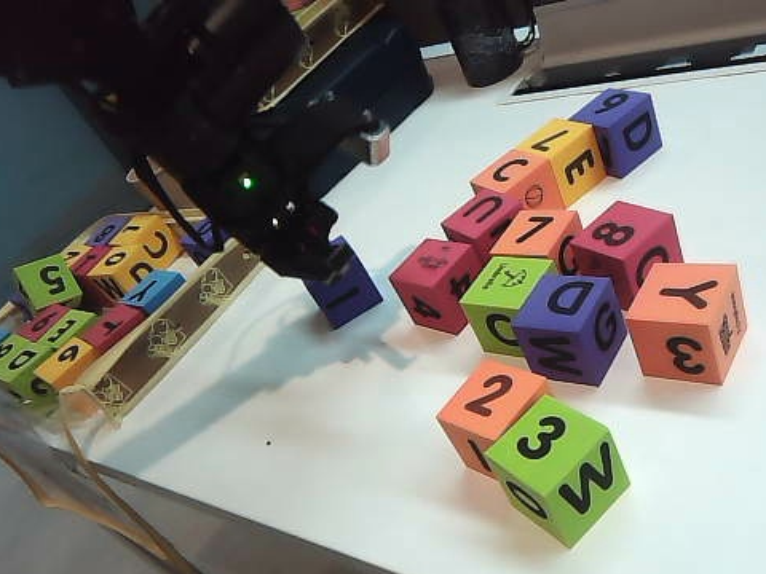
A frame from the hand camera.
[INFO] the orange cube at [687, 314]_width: 7.4 cm
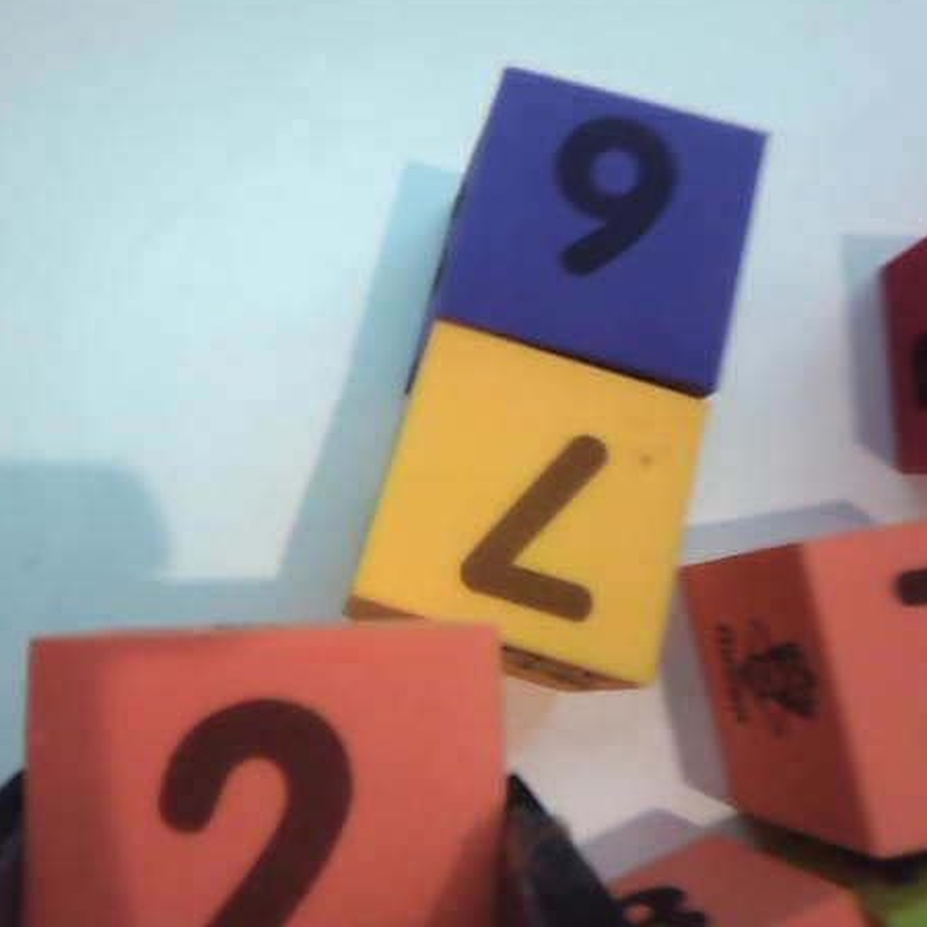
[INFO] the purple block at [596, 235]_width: 5.0 cm
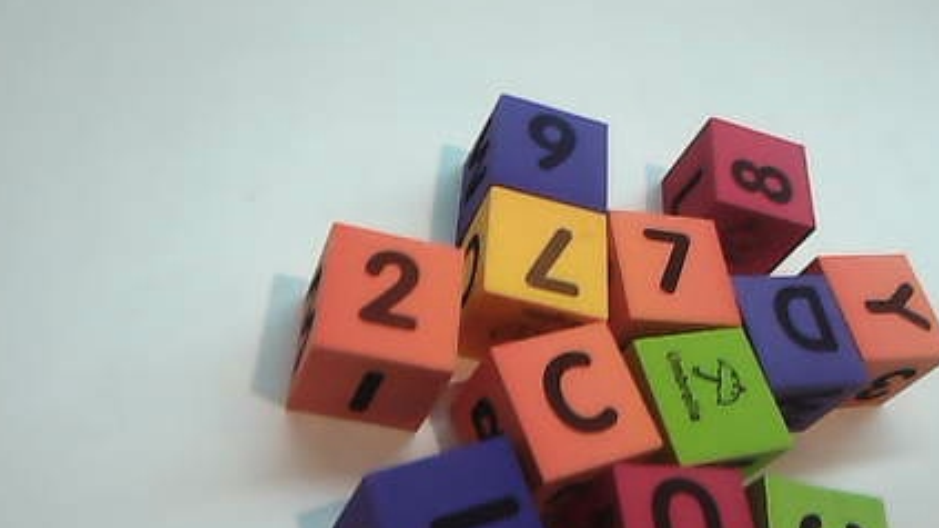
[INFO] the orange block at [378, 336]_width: 5.2 cm
